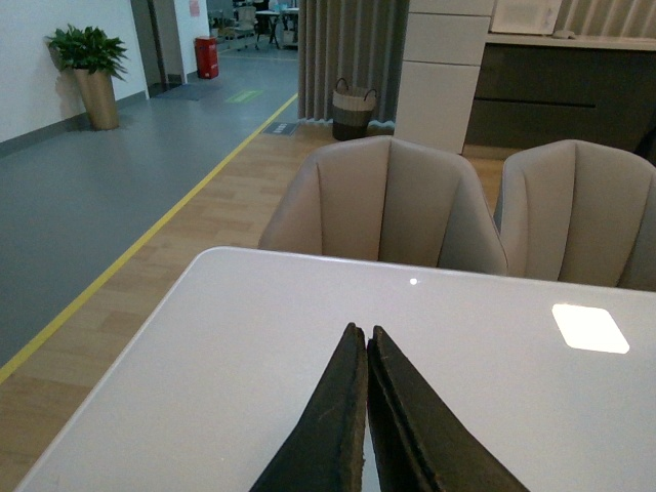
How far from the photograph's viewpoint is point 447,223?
0.809 meters

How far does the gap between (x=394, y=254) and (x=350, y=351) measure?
0.790 metres

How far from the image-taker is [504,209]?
2.652ft

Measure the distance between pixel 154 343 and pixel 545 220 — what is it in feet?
2.500

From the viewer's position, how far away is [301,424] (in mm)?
66

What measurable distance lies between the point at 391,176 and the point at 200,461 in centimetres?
60.0

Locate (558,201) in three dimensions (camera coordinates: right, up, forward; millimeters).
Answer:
(467, 103, 823)

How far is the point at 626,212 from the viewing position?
32.62 inches

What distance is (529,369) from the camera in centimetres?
54.9

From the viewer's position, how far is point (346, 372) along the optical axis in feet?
0.261

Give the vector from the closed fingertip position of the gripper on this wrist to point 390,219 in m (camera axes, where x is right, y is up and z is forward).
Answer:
(0.120, 0.088, 0.742)

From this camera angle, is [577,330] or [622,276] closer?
[577,330]

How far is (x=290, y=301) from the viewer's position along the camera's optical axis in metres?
0.672

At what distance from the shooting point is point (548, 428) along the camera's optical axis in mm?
470

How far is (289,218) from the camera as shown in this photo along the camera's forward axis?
2.665 ft

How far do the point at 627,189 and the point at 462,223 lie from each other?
35.2 cm

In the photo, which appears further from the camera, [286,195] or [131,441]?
[286,195]

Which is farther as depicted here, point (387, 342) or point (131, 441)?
point (131, 441)

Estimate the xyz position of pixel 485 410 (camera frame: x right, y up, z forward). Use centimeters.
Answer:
(19.1, -19.2, 49.3)

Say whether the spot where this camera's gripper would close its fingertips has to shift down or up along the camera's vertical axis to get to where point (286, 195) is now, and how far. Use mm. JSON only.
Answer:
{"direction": "up", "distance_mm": 136}

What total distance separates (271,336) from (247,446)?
0.580ft

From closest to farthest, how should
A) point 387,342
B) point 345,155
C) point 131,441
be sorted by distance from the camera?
point 387,342 → point 131,441 → point 345,155

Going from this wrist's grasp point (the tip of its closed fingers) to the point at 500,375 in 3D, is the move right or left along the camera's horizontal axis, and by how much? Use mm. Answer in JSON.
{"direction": "right", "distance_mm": 221}

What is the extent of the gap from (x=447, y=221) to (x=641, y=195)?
397mm

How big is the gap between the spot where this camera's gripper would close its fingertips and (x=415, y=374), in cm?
2.3

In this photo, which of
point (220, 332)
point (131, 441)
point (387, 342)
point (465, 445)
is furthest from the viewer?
point (220, 332)

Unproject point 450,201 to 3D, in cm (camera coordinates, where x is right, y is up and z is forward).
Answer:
(24.0, 9.9, 79.8)
